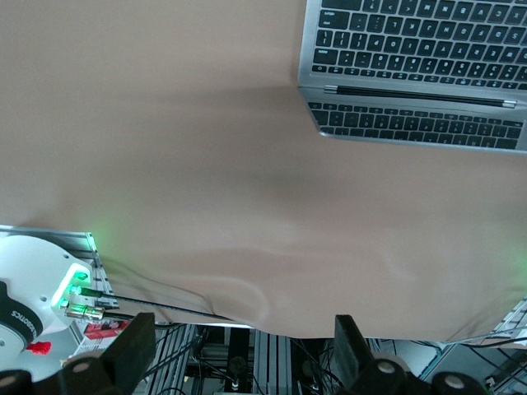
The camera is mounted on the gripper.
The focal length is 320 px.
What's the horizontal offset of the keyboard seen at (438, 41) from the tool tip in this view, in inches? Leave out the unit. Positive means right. 7.8
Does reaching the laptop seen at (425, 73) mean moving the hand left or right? right
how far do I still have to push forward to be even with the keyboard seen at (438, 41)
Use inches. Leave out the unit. 7.9
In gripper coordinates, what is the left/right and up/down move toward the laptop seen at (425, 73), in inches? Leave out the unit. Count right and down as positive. 7.6, -7.5
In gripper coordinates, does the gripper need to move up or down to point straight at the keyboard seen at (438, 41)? up
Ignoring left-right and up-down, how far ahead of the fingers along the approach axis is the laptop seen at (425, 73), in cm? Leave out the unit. 22.0
